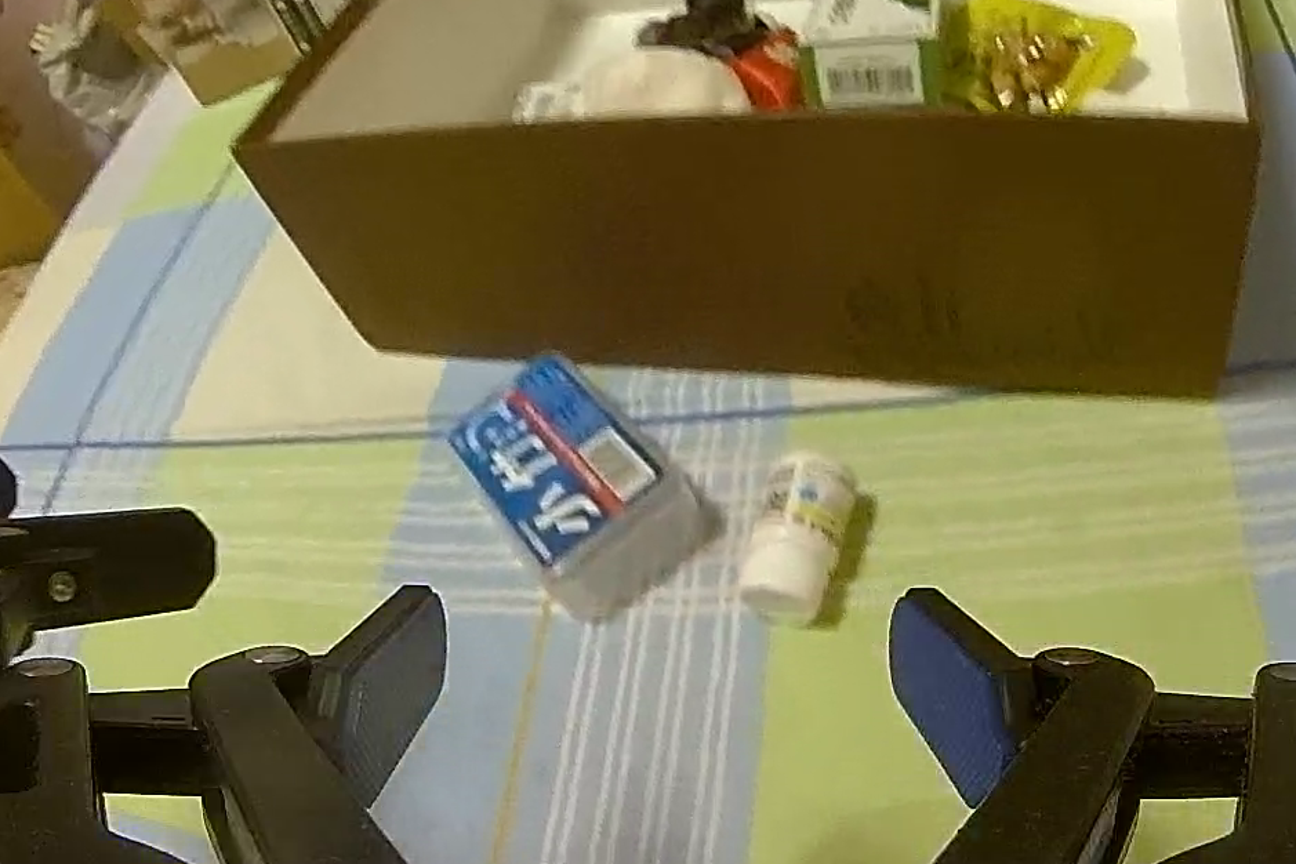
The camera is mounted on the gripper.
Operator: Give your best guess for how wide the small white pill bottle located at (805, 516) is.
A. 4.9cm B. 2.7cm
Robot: B. 2.7cm
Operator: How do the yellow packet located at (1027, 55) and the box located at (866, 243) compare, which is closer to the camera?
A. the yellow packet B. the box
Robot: B. the box
